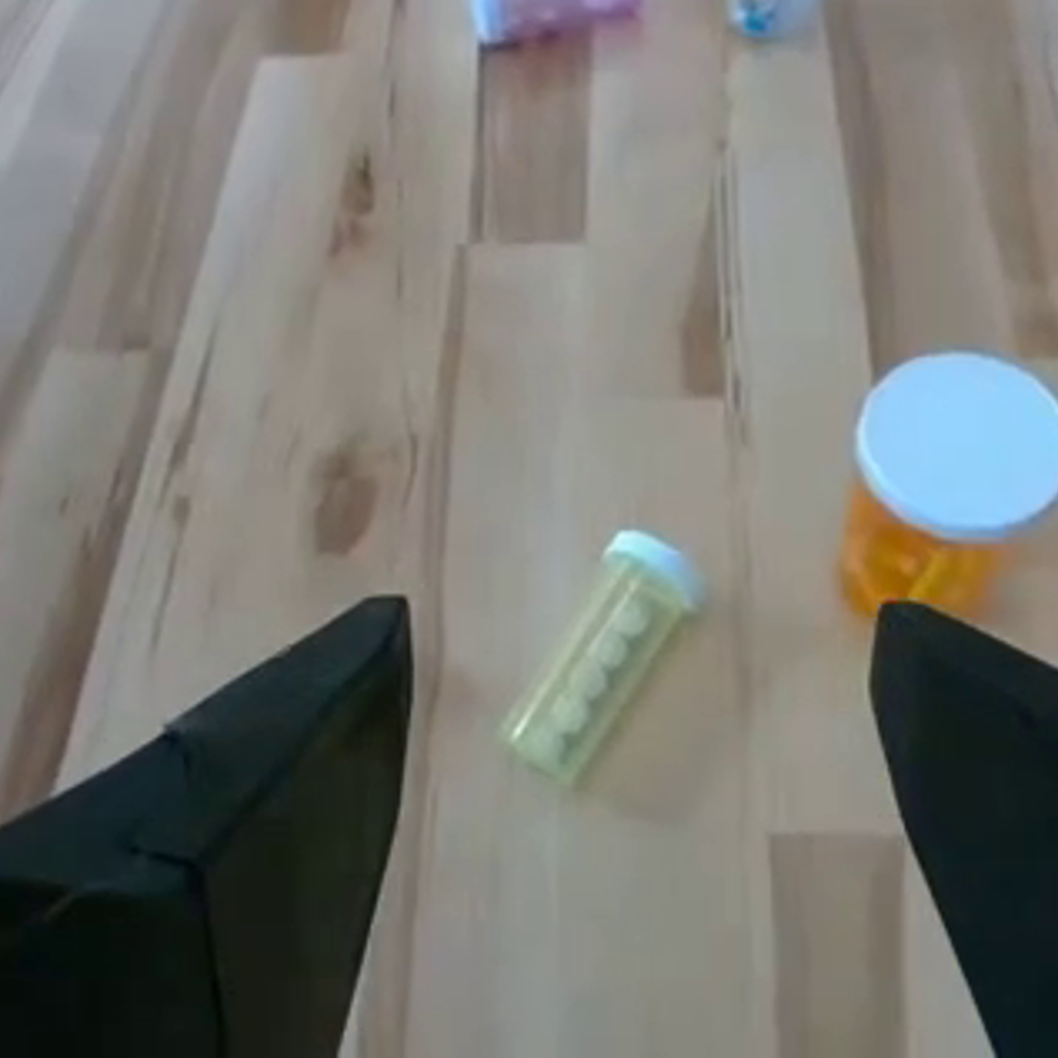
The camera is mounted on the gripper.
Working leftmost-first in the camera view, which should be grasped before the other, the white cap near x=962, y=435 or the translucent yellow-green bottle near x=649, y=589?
the translucent yellow-green bottle
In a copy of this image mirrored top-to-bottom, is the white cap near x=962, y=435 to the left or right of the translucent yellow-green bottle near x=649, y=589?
right
